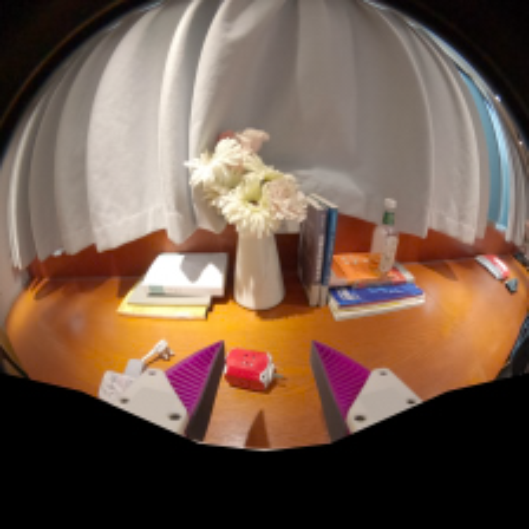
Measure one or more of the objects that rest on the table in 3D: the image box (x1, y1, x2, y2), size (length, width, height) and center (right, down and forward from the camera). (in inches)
- red cylindrical object: [224, 347, 274, 392], [2.9, 2.0, 2.2], [-0.8, 7.0, 12.0] in

